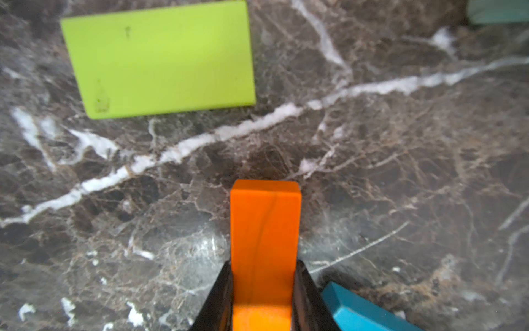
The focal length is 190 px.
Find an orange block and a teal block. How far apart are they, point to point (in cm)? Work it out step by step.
Orange block: at (265, 202), depth ~ 7.2 cm
Teal block: at (357, 315), depth ~ 9.1 cm
Gap across the image ~ 7.1 cm
Depth gap = 9.1 - 7.2 = 1.9 cm
Total distance = sqrt(gap across the image**2 + depth gap**2) = sqrt(7.1**2 + 1.9**2) = 7.3 cm
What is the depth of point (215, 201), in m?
0.090
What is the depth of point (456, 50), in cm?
7.5
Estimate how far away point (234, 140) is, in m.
0.083
